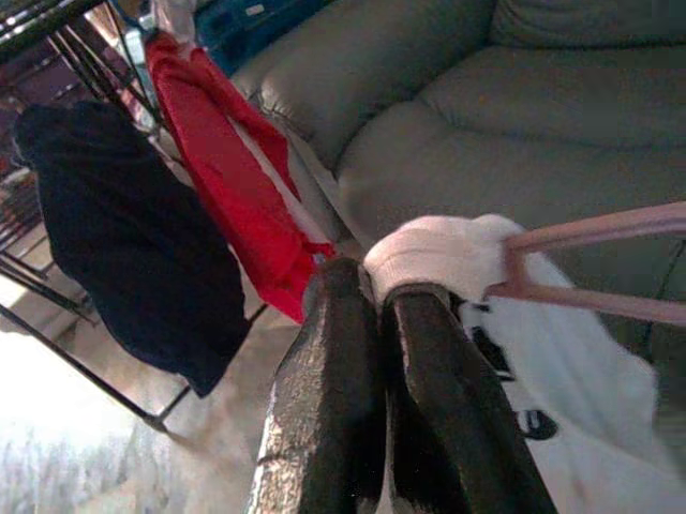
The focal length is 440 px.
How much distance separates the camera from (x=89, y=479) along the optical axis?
107.2cm

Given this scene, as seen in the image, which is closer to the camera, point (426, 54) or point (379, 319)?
point (379, 319)

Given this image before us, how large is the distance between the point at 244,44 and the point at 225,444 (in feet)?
3.034

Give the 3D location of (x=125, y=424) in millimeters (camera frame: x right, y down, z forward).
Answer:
(-582, 450, 1147)

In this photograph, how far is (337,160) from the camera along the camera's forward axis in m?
0.792

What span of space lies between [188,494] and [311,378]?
3.454 feet

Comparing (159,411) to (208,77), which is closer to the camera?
(208,77)

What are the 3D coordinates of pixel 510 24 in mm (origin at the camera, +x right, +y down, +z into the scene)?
(319, -446, 826)

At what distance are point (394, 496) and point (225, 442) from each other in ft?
3.351

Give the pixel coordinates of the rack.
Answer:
[64,44]

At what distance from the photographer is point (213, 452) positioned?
38.14 inches

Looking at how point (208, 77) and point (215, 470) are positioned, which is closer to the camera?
point (208, 77)

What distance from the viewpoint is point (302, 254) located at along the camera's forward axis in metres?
0.568

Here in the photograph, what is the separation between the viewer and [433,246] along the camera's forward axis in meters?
0.095

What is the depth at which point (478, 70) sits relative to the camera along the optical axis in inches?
32.10

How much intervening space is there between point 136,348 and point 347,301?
0.602 meters

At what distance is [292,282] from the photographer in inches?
22.62

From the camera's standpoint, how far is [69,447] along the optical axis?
3.862ft
